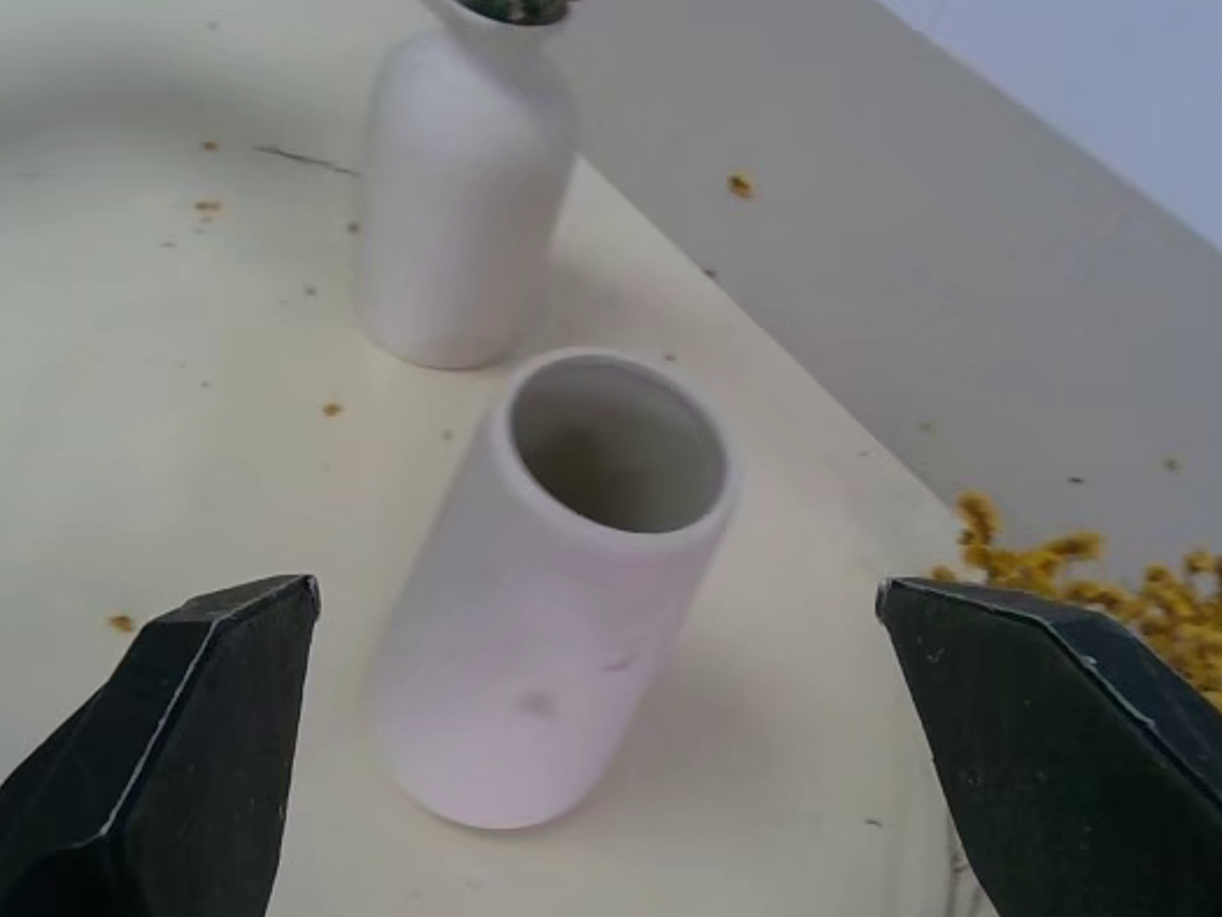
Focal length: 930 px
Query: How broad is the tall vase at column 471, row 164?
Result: 7.1cm.
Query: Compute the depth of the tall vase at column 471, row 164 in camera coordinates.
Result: 31.1cm.
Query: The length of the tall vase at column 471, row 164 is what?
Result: 13.4cm.
